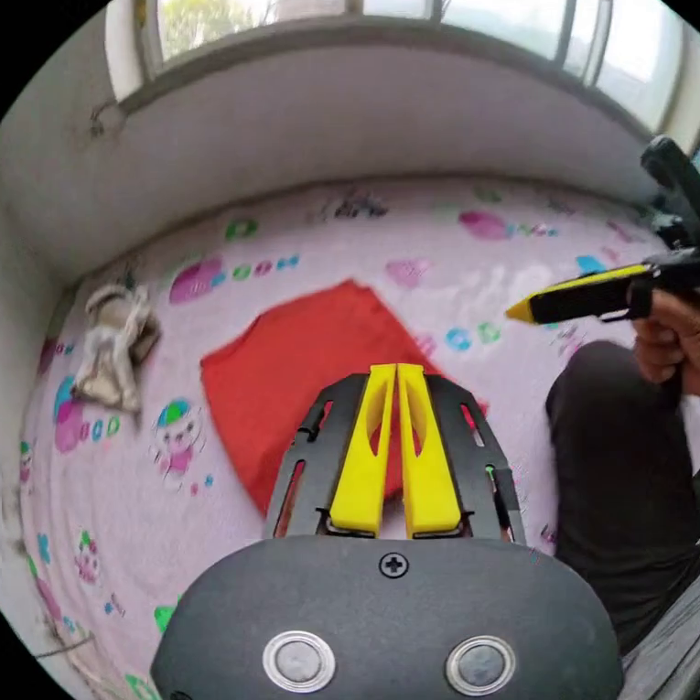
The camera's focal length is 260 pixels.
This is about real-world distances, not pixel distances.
| point (x=500, y=268) distance from point (x=504, y=408) | 32 centimeters |
| real distance point (x=332, y=463) to point (x=335, y=315) | 29 centimeters |
| point (x=544, y=350) to point (x=216, y=389) straight line | 51 centimeters |
| range to point (x=504, y=408) | 32 centimeters |
| camera-nearest of point (x=216, y=389) and point (x=500, y=268) | Point (x=216, y=389) |
| point (x=544, y=350) distance to camera | 36 centimeters |
| point (x=332, y=463) depth value | 8 centimeters |
| shallower of point (x=389, y=516) and point (x=335, y=315) | Point (x=389, y=516) |
